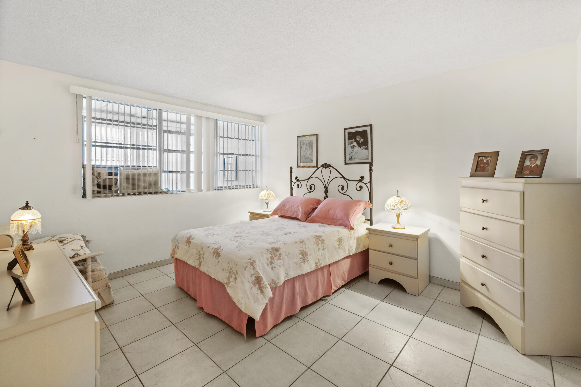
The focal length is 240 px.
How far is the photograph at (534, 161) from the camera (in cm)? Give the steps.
Endpoints: (515, 176), (548, 149)
True size ≈ 34.3 cm
Size in pixels = √((548 − 515)² + (176 − 149)²) = 43 px
Depth = focal length × true size ÷ size in pixels = 240 × 34.3 ÷ 43 = 191.4 cm
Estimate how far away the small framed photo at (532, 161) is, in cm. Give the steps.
Endpoints: (515, 176), (548, 149)
True size ≈ 34.1 cm
Size in pixels = √((548 − 515)² + (176 − 149)²) = 43 px
Depth = focal length × true size ÷ size in pixels = 240 × 34.1 ÷ 43 = 190.3 cm
